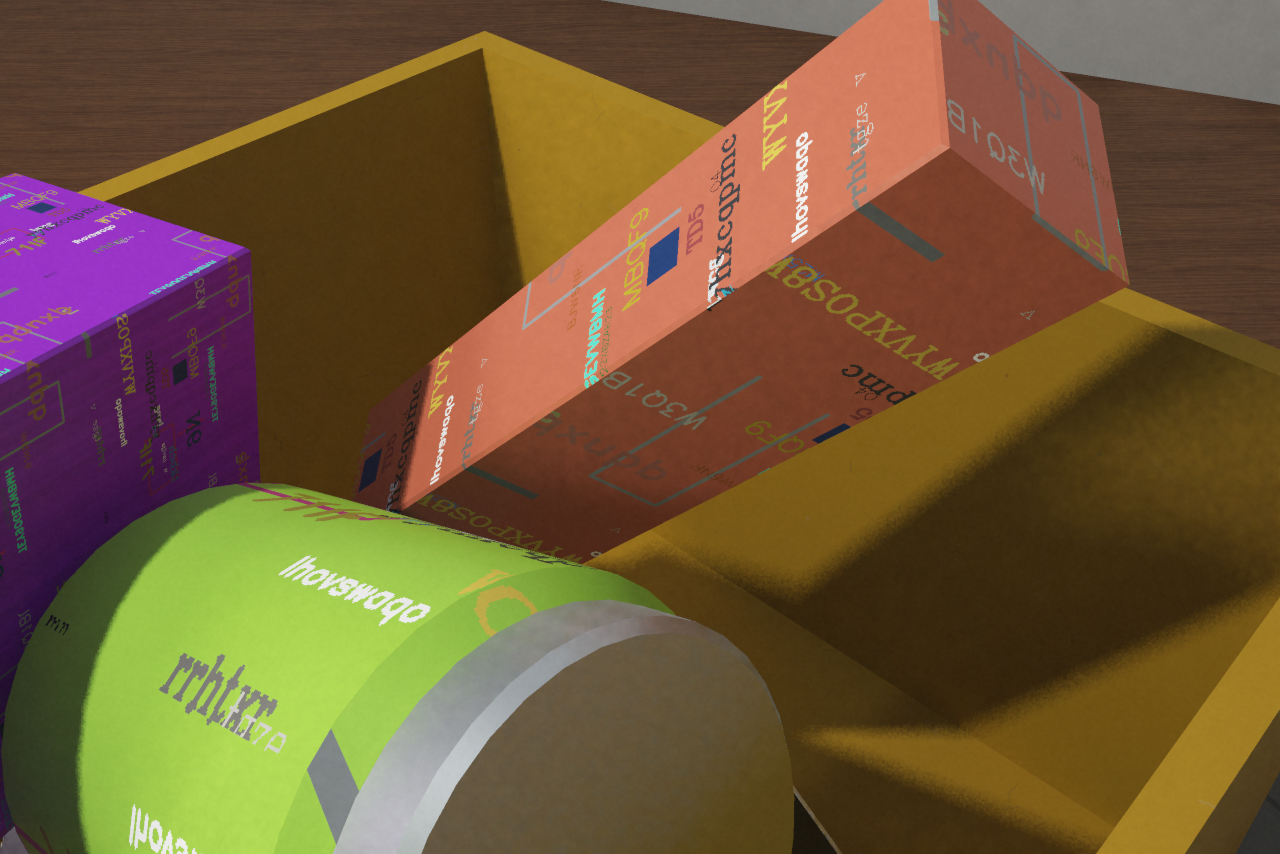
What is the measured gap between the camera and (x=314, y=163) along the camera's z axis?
1.238ft

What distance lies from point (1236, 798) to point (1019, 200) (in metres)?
0.12

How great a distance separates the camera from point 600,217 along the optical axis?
407 millimetres

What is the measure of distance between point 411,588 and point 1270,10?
282.3cm

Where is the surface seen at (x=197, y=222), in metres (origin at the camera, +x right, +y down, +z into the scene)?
(-0.124, -0.057, 0.356)

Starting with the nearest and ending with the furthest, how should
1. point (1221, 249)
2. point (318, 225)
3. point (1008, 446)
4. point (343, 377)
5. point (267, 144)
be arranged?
point (1008, 446) < point (267, 144) < point (318, 225) < point (343, 377) < point (1221, 249)

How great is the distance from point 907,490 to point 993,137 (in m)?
0.20

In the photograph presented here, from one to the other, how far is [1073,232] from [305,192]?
25.5cm

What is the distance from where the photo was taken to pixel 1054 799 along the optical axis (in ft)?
1.26

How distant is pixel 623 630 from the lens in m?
0.17

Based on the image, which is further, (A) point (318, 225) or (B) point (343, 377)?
(B) point (343, 377)

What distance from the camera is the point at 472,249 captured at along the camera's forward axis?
444mm

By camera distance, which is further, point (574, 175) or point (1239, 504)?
point (574, 175)

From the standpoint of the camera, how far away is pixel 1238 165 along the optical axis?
244.0 cm

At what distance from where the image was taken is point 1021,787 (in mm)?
389

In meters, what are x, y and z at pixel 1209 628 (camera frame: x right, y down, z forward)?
(0.143, 0.051, 0.319)

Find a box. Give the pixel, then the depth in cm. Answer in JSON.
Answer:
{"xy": [768, 291], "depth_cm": 20.2}

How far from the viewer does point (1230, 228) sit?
7.419 ft
